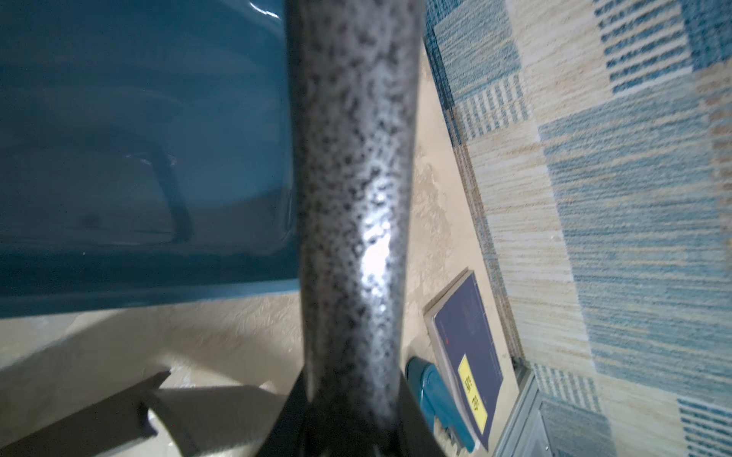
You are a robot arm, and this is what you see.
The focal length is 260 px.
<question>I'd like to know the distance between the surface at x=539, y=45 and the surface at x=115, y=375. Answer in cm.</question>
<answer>55.9 centimeters.</answer>
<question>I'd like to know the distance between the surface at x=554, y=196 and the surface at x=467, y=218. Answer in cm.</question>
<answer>13.5 centimeters.</answer>
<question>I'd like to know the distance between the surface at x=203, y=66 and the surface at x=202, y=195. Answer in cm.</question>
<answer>9.6 centimeters.</answer>
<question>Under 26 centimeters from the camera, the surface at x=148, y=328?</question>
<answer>Yep.</answer>
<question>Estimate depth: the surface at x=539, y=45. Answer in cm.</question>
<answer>36.1 centimeters.</answer>
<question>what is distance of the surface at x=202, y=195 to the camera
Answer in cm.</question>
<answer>19.3 centimeters.</answer>
